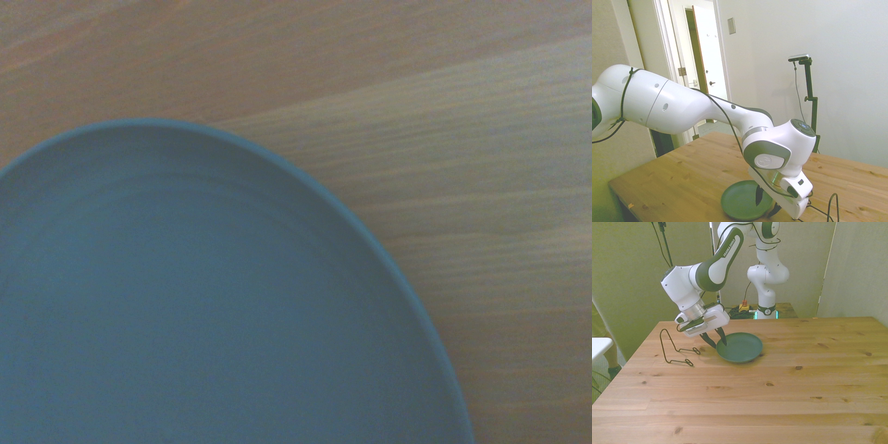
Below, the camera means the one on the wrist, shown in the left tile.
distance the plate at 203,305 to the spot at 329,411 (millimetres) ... 51
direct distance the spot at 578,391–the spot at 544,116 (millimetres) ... 69
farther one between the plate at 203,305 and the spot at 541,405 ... plate at 203,305
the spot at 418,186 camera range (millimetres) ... 153
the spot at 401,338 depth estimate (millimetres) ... 142
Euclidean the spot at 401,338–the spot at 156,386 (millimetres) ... 86
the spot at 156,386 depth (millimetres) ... 183
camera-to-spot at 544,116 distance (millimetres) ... 140
